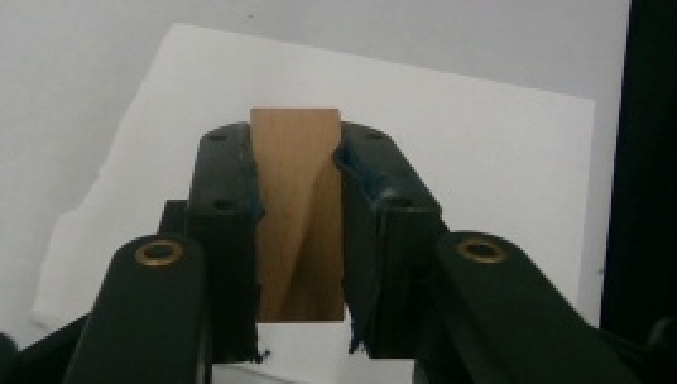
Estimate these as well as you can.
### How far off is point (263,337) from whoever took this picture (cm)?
15.8 cm

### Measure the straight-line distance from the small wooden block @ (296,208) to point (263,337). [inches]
2.8 in

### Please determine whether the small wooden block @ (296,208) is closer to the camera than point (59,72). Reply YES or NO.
YES

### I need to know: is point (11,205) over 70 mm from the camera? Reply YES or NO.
YES

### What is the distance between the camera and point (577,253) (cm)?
17.1 cm

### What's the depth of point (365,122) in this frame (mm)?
179 mm

